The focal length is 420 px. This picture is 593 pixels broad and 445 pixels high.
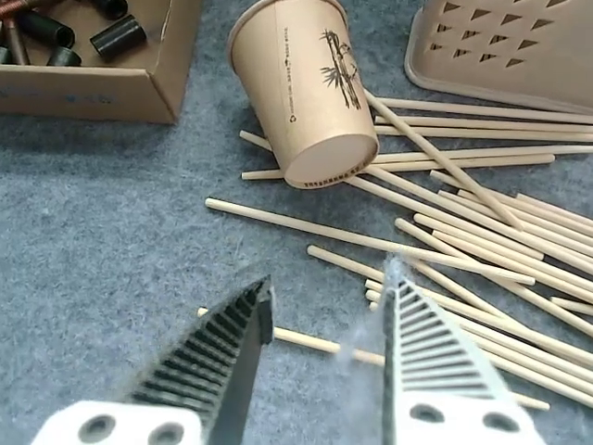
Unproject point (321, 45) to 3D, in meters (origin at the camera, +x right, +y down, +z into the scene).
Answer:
(0.012, -0.088, 0.209)

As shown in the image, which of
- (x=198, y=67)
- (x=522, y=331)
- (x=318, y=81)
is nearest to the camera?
(x=318, y=81)

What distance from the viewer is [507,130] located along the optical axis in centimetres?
25.9

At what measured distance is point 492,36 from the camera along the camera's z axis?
0.755ft

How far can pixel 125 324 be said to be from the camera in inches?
9.42

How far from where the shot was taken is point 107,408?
7.6cm

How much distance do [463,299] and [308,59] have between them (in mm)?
153

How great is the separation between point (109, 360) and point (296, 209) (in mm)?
136

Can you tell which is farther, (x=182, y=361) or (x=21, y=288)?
(x=21, y=288)

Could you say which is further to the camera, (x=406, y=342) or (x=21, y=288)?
(x=21, y=288)

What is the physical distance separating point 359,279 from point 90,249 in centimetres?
16.3

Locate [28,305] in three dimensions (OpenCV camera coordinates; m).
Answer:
(-0.158, 0.049, 0.246)

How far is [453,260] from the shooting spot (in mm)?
231

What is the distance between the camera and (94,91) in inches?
9.78

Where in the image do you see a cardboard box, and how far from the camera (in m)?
(140, 88), 0.241 m

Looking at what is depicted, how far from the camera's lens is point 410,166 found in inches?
9.96

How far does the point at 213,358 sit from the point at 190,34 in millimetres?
255

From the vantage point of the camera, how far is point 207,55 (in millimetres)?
295
